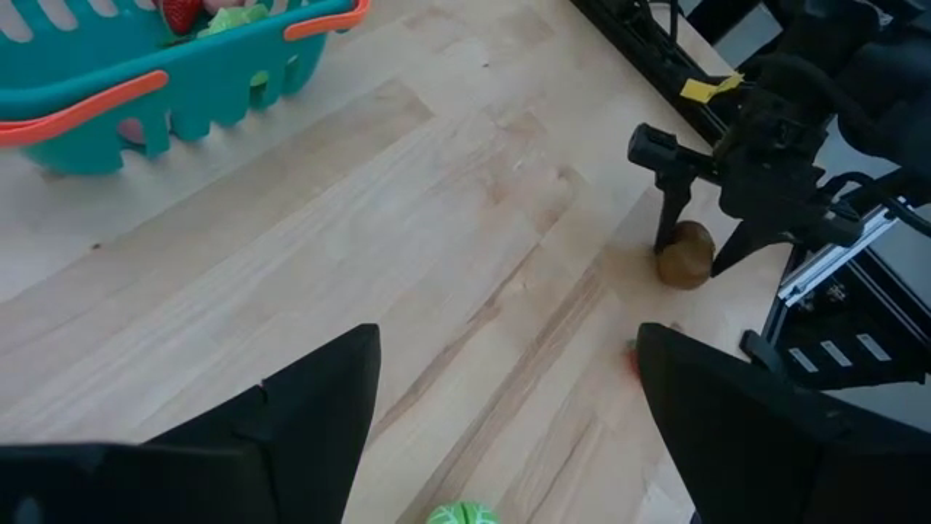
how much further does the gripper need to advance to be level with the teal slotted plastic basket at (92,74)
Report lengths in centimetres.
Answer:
roughly 12.1cm
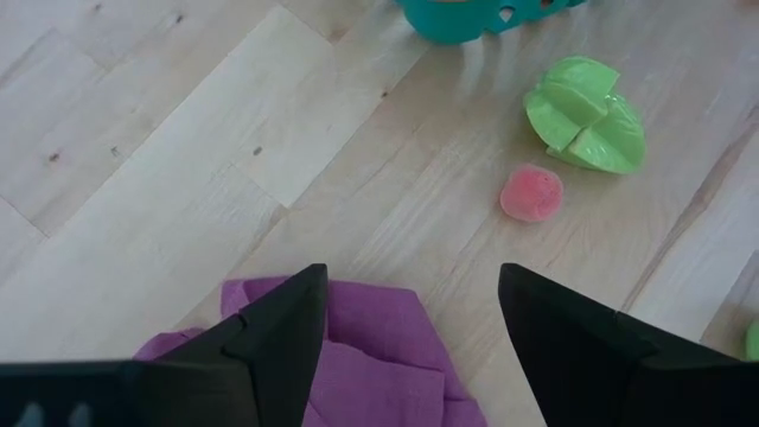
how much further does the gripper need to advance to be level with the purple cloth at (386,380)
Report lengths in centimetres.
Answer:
roughly 5.0cm
